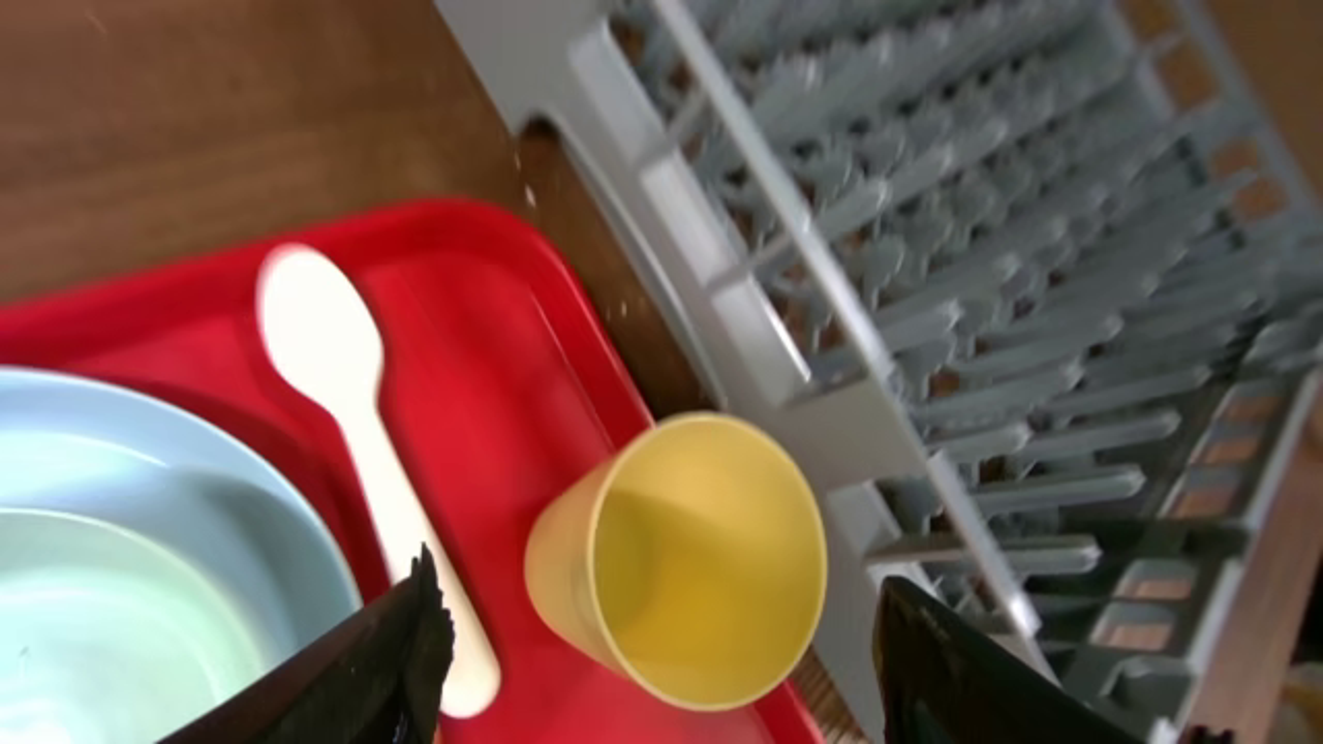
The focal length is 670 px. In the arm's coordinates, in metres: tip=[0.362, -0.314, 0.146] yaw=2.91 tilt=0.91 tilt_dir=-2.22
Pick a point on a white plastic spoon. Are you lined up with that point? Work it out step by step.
White plastic spoon: at (315, 319)
Going straight down, the gripper lands at: (449, 613)
Offset right in the image ≈ -0.055 m
Offset up in the image ≈ 0.088 m
Image right, in the arm's axes = (cos(yaw), sin(yaw)) = (cos(2.91), sin(2.91)) = (-0.973, 0.230)
Image up, in the arm's axes = (-sin(yaw), cos(yaw)) = (-0.230, -0.973)
Move = offset right · image right + offset up · image up = -0.055 · (-0.973, 0.230) + 0.088 · (-0.230, -0.973) = (0.033, -0.098) m
Target = tip + move = (0.362, -0.314) + (0.033, -0.098) = (0.395, -0.412) m
Distance to move = √(0.033² + (-0.098)²) = 0.103 m
Lined up (within 0.02 m)? 0.103 ≥ 0.02, so no
